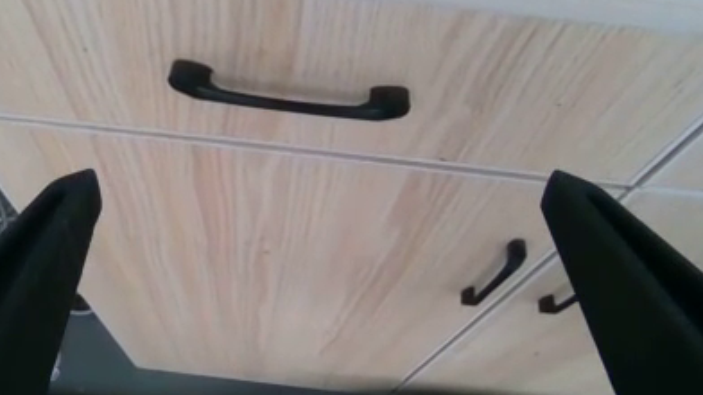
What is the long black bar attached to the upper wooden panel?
A drawer handle

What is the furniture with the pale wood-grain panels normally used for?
It is normally used for storing household things.

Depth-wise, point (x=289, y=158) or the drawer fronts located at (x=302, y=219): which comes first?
point (x=289, y=158)

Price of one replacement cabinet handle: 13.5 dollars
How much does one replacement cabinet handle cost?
One replacement cabinet handle costs 13.5 dollars.

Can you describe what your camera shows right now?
I see light wood-grain cabinet fronts with black handles, with my two dark gripper fingers at the left and right edges.

